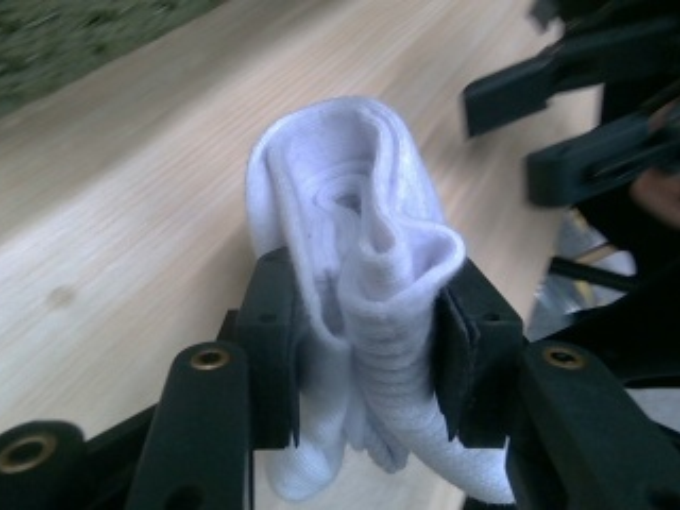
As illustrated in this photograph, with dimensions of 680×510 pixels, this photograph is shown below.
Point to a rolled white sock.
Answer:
(366,264)

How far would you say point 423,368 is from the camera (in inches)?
3.03

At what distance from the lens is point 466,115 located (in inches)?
8.05

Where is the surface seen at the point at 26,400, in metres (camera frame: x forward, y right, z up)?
(0.109, -0.077, -0.036)

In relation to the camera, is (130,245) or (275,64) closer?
(130,245)

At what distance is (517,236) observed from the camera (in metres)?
0.248

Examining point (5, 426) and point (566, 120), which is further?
point (566, 120)

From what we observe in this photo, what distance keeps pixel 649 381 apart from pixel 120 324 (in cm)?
42.8

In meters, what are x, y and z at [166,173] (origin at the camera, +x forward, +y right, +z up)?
(0.147, -0.056, 0.027)

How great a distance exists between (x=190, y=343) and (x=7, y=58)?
8.8 cm

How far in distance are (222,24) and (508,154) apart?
17.2 centimetres

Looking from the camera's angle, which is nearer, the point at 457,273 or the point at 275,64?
the point at 457,273

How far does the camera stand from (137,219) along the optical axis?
5.39 inches

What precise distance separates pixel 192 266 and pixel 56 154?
5.1 centimetres

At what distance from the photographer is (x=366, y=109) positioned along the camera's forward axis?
3.96 inches

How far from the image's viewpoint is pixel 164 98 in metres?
0.154

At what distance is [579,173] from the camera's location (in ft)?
0.525

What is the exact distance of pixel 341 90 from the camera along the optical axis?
205 millimetres
